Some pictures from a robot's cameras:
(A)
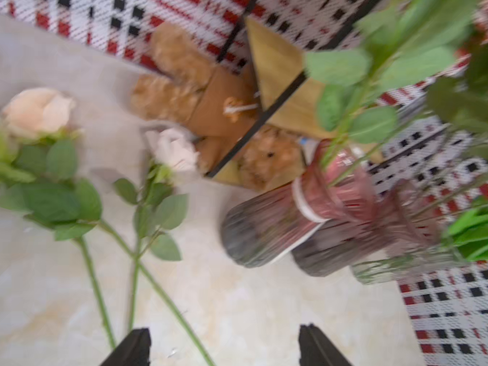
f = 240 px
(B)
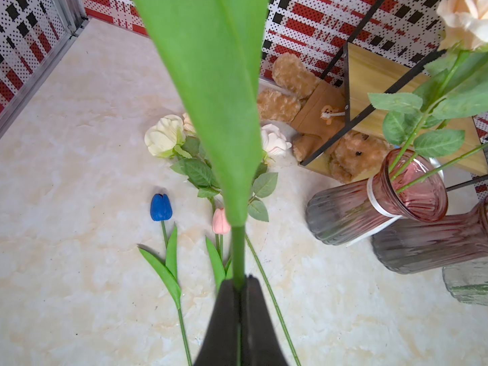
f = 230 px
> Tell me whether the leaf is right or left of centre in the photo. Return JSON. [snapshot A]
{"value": "left"}
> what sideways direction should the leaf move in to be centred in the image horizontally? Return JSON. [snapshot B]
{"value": "left"}
